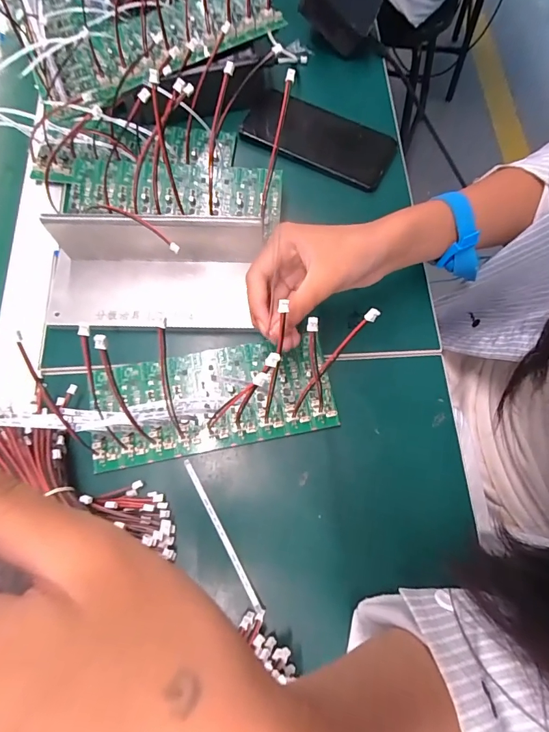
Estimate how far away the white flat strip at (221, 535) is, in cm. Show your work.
Edge pixels: (184, 460), (263, 616)
Physical span parallel to the image plane ≈ 13.2 cm
Apparent span = √((263 − 184)² + (616 − 460)²) = 175 px
Focal length ≈ 390 px
Distance from the camera = focal length × physical span / apparent span = 390 × 13.2 / 175 = 29.4 cm
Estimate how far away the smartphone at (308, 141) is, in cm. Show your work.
Edge pixels: (250, 109), (388, 168)
Physical span parallel to the image plane ≈ 15.9 cm
Apparent span = √((388 − 250)² + (168 − 109)²) = 150 px
Distance from the camera = focal length × physical span / apparent span = 390 × 15.9 / 150 = 41.3 cm
